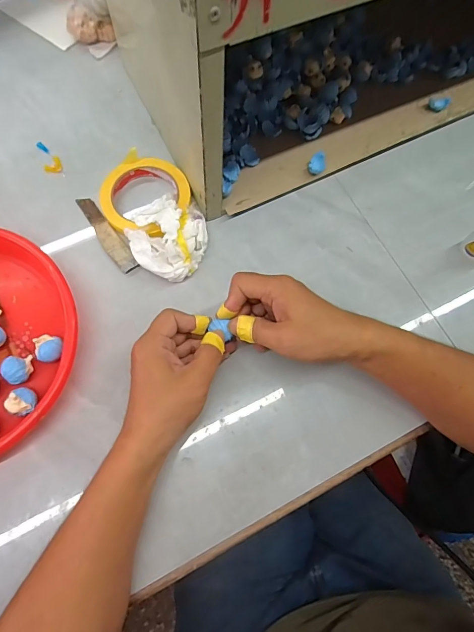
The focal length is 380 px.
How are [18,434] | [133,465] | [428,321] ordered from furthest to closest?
[428,321]
[18,434]
[133,465]

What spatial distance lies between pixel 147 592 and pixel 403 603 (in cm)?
26.6

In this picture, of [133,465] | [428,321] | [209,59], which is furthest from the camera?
[428,321]

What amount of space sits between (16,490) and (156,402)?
0.567 ft

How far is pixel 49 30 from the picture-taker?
0.55m

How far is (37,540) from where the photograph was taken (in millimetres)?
347

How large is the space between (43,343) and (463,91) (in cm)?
62.2

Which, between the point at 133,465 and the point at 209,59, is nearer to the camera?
the point at 209,59

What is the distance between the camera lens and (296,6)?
269 millimetres

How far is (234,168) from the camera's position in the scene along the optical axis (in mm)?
465

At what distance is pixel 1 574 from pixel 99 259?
0.32 m

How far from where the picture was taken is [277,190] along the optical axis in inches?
18.44

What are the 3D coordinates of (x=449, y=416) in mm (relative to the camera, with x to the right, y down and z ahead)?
(196, 93, 353)

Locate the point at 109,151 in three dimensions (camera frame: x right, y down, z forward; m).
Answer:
(-0.165, -0.212, 0.492)

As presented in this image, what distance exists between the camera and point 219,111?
32.3 centimetres

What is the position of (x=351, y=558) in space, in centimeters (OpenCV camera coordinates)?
(13.7, 29.1, 45.9)

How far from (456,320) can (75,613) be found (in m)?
0.45

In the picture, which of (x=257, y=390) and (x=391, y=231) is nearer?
(x=257, y=390)

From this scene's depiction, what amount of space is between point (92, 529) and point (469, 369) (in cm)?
35.0

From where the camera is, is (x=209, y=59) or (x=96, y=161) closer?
(x=209, y=59)

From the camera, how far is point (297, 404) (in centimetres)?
39.5

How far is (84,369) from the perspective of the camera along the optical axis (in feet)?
1.31

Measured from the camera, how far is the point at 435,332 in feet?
1.40
